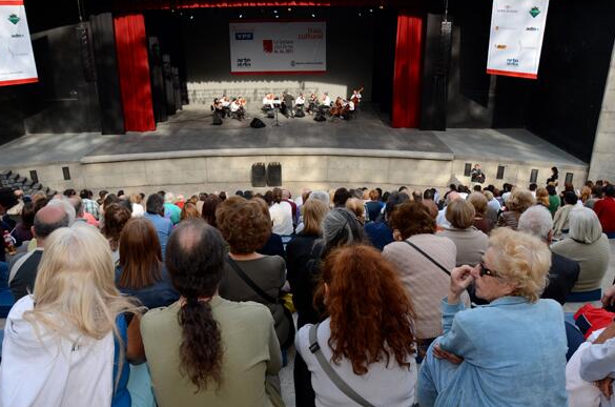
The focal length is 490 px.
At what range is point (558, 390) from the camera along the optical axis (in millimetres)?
1706

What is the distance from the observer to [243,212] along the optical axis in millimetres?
2628

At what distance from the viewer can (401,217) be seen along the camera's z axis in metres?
3.01

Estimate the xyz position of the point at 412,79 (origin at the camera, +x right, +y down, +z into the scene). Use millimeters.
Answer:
(3008, -3550, 13912)

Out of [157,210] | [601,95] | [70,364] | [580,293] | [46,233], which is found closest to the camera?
[70,364]

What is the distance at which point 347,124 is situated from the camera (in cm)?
1499

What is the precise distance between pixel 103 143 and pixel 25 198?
5.29 metres

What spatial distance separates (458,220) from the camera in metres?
3.40

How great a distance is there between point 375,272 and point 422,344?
130cm

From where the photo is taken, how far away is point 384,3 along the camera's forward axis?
13.1 metres

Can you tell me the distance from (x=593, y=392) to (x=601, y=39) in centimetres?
1102

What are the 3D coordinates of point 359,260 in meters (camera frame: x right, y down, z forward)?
(0.18, 0.20, 1.73)

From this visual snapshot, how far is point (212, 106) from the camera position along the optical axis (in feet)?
51.4

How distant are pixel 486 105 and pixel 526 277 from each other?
45.5 ft

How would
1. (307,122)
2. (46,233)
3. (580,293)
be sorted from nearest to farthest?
(46,233) < (580,293) < (307,122)

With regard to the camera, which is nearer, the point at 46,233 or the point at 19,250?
the point at 46,233

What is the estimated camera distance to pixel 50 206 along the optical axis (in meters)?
2.84

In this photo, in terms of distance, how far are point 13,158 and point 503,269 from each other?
13.0m

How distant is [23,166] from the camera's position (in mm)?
11393

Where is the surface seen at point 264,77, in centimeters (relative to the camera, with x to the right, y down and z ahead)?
(-159, -464, 1791)

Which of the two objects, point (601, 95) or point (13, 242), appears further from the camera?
point (601, 95)

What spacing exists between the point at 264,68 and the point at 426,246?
15981 mm

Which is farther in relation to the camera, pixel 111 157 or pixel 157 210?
pixel 111 157
